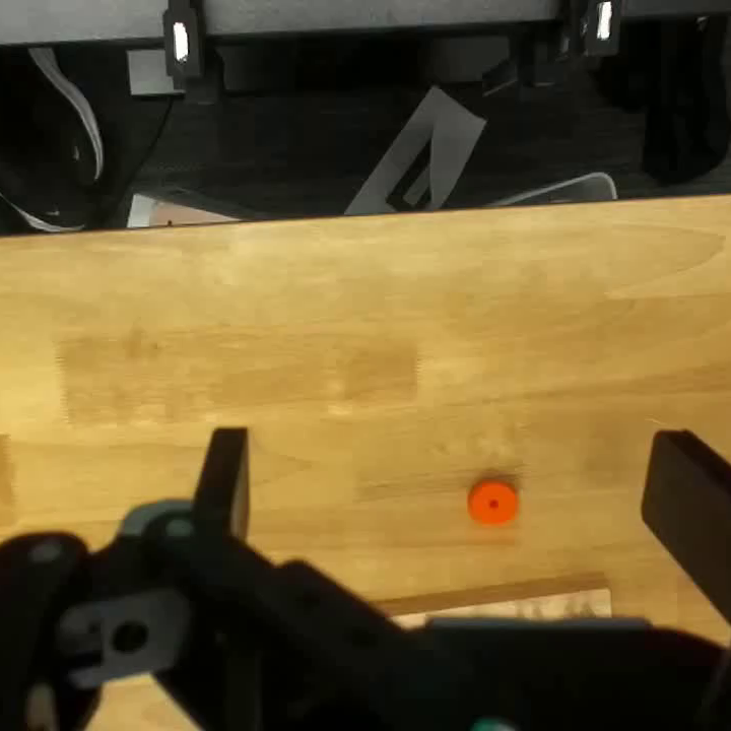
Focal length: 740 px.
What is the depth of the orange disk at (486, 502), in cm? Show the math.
Physical span ≈ 3.9 cm
Edges: (468, 502), (518, 502)
Span in the image = 518 − 468 = 50 px
Distance = focal length × physical span ÷ span in the image = 740 × 3.9 ÷ 50 = 57.7 cm
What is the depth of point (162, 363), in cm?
56.3
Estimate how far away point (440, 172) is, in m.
1.301
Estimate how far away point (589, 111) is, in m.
1.296
